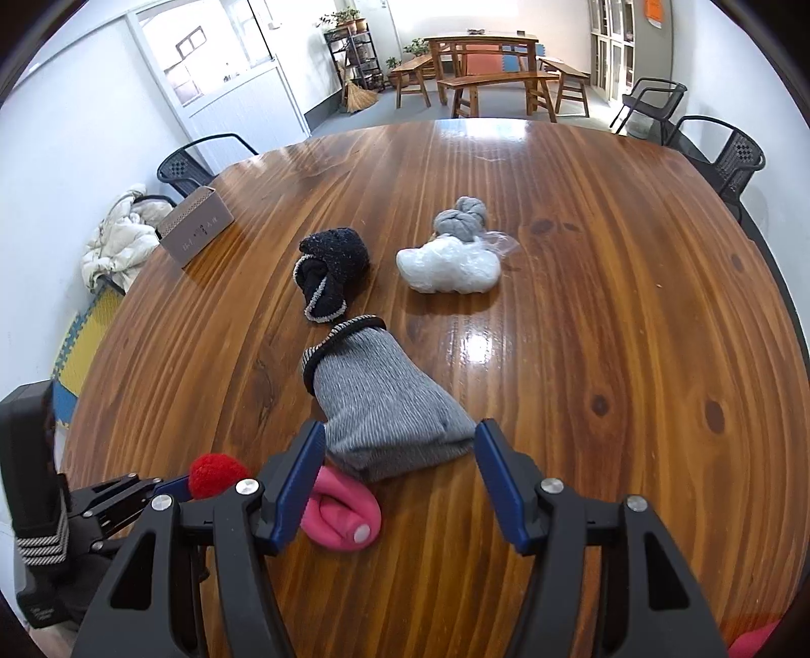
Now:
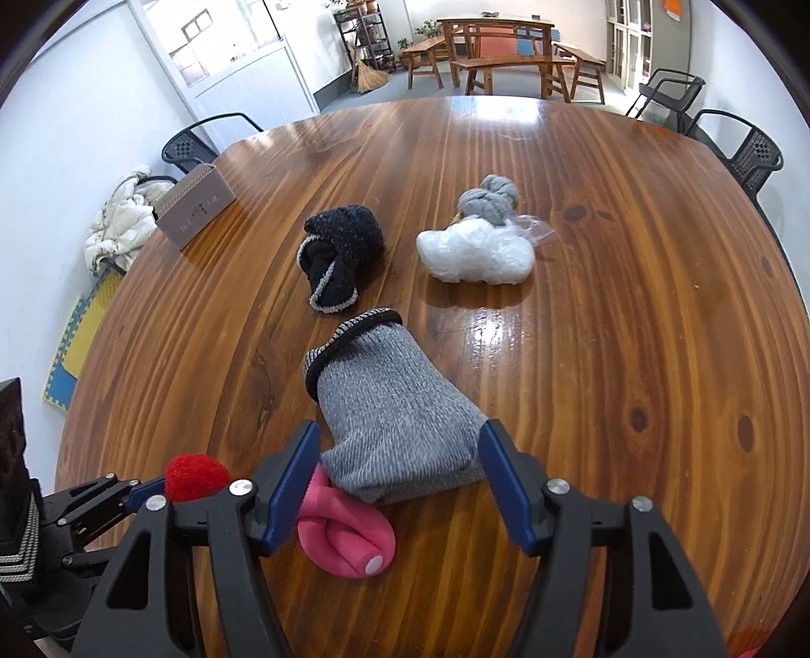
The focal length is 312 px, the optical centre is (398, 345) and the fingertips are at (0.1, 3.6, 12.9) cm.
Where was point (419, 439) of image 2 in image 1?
[401, 413]
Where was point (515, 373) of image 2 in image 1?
[484, 368]
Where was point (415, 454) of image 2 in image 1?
[397, 424]
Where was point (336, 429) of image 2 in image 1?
[330, 409]
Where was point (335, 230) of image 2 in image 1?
[326, 250]
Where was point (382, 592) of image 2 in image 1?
[372, 567]
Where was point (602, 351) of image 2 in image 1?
[564, 347]
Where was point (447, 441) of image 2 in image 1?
[424, 415]
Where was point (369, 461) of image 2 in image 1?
[359, 429]
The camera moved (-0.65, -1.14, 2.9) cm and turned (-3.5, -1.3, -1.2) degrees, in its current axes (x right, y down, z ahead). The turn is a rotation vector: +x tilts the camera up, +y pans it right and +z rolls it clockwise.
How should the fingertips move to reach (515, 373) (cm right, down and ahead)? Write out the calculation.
Same point in image 1: (484, 368)
Lens distortion: too large to triangulate
Estimated depth: about 16.9 cm
Right of the camera: about 6.7 cm
Down from the camera: about 1.6 cm
From the fingertips = (right, down, depth) - fingertips = (6.7, 1.6, 16.9) - (0.1, 3.6, 12.9) = (6.6, -2.0, 4.0) cm
Would closing now pinch that exact spot? no
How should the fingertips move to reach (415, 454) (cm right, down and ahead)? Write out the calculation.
Same point in image 1: (397, 424)
Lens distortion: small
Corrected for the turn = (397, 424) rotated by (3.5, 1.3, 1.2) degrees = (403, 404)
Shift in y = 404 - 454 = -50 px
Pixels from centre = 404 - 345 = 59 px
Depth = (focal length * move down - pixels from centre * move ahead) / shift = (312 * (-1.14) - 59 * 2.9) / (-50) = (-355.68 - 171.1) / (-50) = -526.78 / (-50) = 10.5 cm
Right of the camera: about 0.6 cm
Down from the camera: about 3.9 cm
From the fingertips = (right, down, depth) - fingertips = (0.6, 3.9, 10.5) - (0.1, 3.6, 12.9) = (0.5, 0.3, -2.4) cm
Would closing now pinch that exact spot? yes
